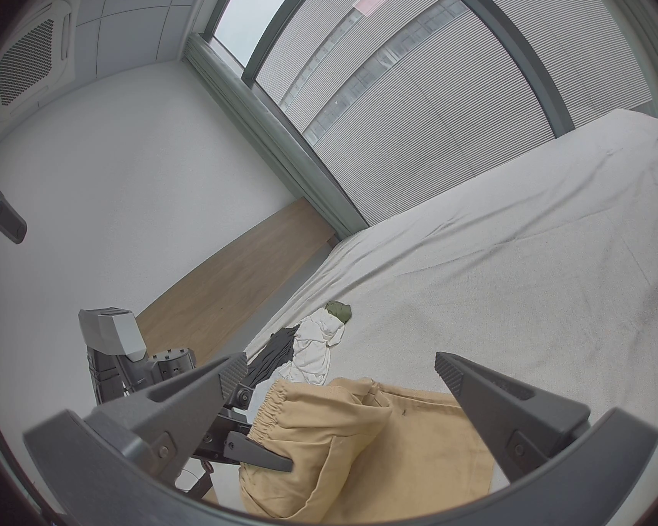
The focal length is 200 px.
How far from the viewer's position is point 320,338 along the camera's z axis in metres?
0.537

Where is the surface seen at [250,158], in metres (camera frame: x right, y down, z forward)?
(-0.629, -0.812, 1.402)

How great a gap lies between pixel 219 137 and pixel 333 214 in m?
1.086

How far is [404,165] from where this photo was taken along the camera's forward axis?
1088mm

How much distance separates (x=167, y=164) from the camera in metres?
0.993

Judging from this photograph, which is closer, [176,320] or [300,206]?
[176,320]

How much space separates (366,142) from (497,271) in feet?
3.713

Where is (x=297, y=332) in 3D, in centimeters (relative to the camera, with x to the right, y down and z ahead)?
(-10.2, 21.9, 61.3)

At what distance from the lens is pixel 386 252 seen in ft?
2.609

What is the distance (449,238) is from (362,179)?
0.922 metres

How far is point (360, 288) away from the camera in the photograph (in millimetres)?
693

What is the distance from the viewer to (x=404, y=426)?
0.211 m

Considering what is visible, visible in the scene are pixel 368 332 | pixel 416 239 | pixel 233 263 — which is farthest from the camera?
pixel 233 263

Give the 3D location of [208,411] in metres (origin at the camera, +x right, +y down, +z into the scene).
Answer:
(-0.046, 0.056, 0.058)

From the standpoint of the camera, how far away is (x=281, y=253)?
1.266 meters

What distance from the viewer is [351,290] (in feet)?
2.365

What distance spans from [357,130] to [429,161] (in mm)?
495

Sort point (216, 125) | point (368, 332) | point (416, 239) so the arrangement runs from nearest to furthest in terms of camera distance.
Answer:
point (368, 332)
point (416, 239)
point (216, 125)

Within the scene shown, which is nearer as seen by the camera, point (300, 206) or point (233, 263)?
point (233, 263)

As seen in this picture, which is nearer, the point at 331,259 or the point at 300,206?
the point at 331,259

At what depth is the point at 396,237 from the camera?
0.865 m

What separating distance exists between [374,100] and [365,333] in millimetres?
1229

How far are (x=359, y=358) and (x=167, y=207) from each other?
50.27 inches
